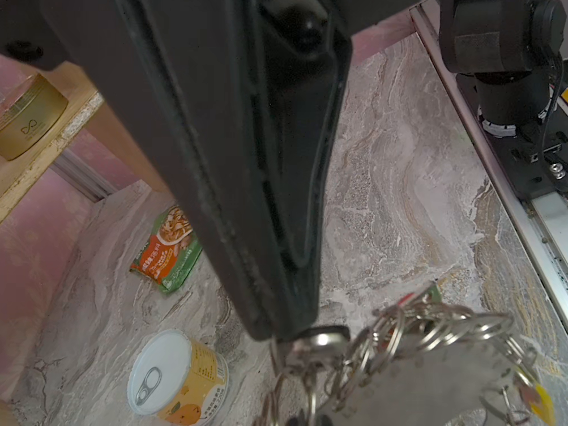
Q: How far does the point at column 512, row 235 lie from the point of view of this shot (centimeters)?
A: 32.2 centimeters
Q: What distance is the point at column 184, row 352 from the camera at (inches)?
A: 14.5 inches
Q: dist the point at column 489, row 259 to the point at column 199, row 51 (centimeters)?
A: 32.6 centimeters
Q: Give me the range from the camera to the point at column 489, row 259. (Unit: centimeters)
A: 32.1 centimeters
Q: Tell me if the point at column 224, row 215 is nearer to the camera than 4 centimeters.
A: no
